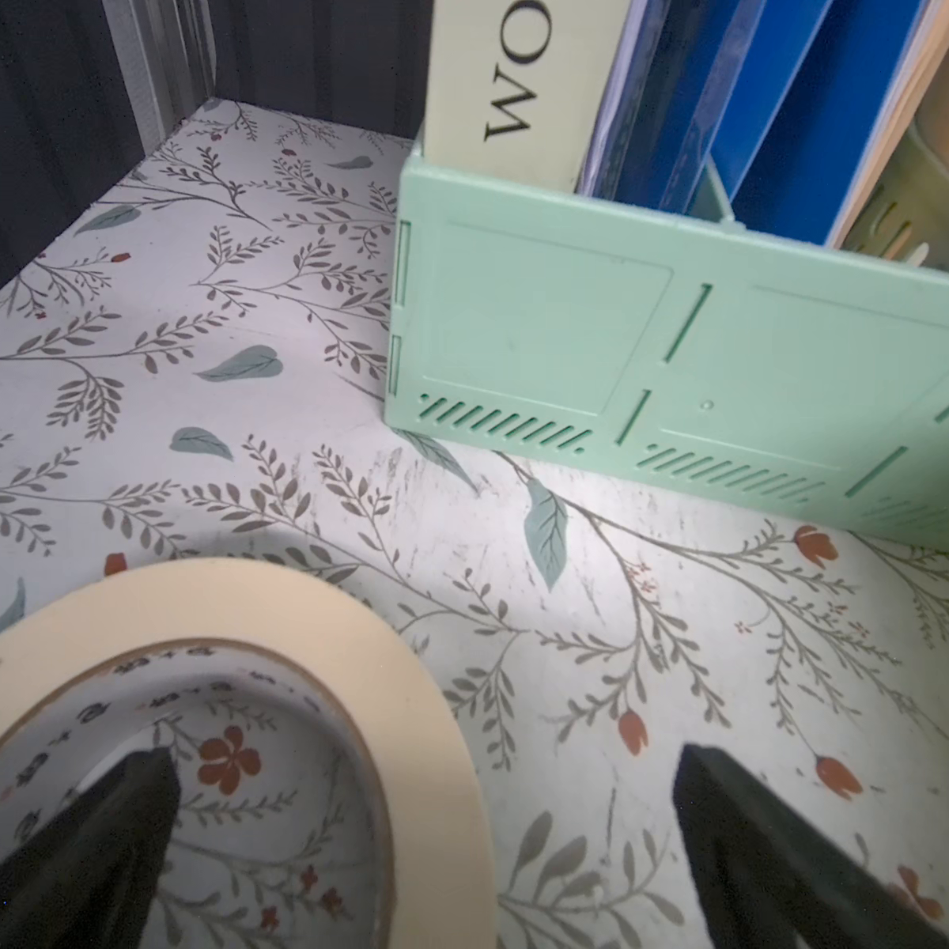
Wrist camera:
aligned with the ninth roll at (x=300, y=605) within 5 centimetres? yep
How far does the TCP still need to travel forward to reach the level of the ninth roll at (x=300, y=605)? about 3.3 centimetres
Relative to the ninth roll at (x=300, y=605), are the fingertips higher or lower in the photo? lower
